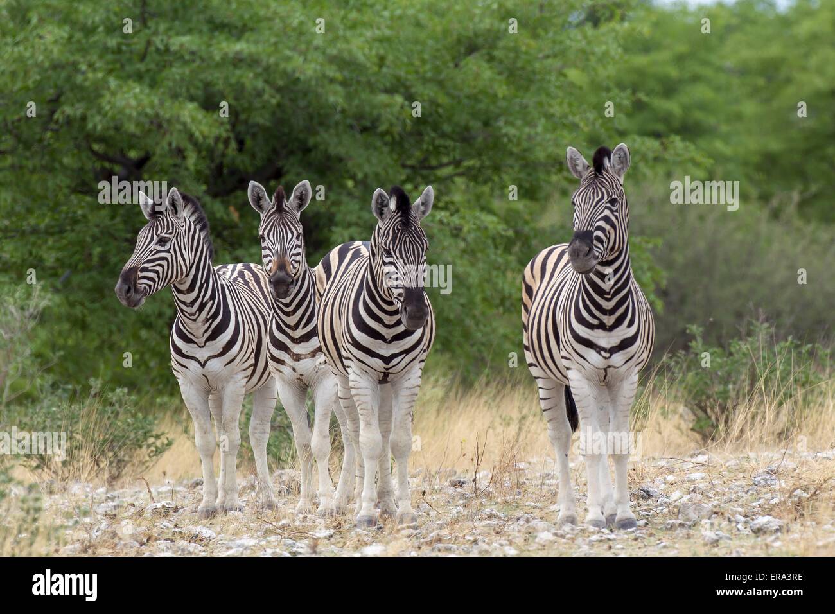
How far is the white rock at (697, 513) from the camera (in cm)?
1435.9
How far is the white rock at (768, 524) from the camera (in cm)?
1340.6
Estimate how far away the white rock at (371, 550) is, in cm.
1264.1
